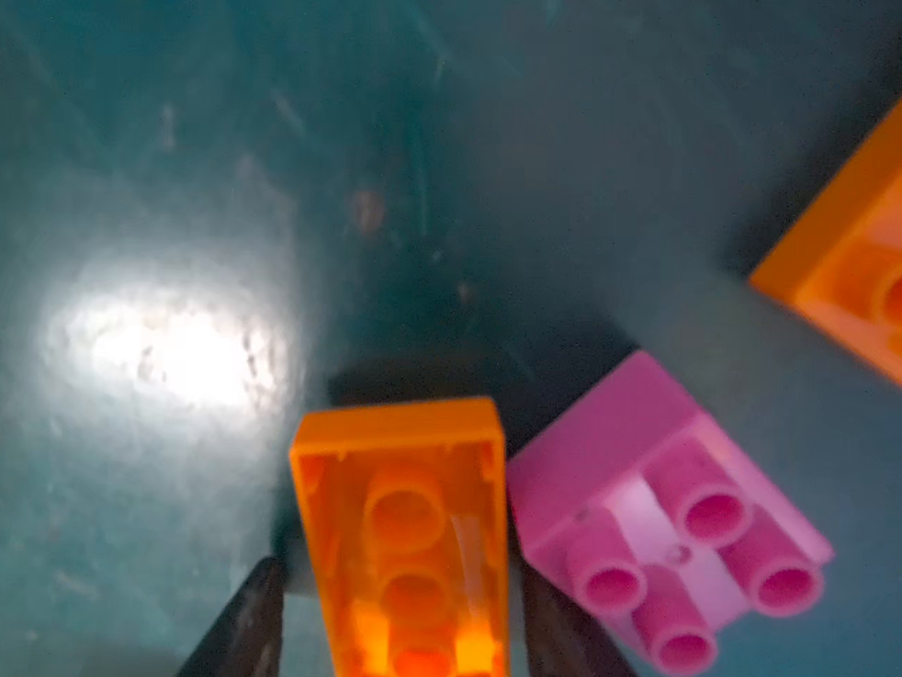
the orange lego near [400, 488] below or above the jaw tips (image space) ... above
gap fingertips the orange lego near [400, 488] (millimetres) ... 35
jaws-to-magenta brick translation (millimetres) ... right 40, then up 30, then back 13
